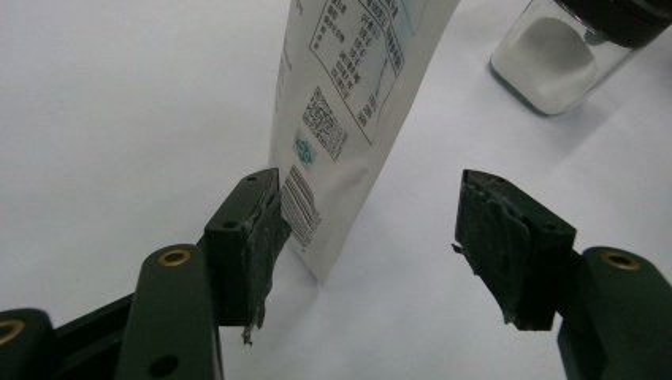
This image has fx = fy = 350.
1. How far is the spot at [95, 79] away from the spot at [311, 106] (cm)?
Best guess: 14.9 centimetres.
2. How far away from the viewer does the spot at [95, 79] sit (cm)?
19.0 centimetres from the camera.
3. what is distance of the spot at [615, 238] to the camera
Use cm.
About 21.4 centimetres from the camera.
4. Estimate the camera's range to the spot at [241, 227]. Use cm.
I'd say 7.3 centimetres.
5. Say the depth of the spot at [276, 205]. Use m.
Roughly 0.096 metres.
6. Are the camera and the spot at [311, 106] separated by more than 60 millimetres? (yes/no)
yes
